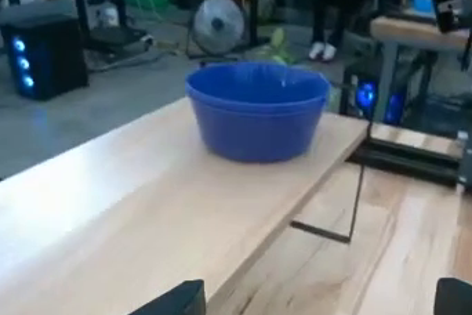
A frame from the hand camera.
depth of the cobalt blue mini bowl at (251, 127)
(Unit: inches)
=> The z-distance from the camera to the cobalt blue mini bowl at (251, 127) is 13.6 in.
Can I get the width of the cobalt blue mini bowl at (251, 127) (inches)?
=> In reality, the cobalt blue mini bowl at (251, 127) is 4.0 in wide.
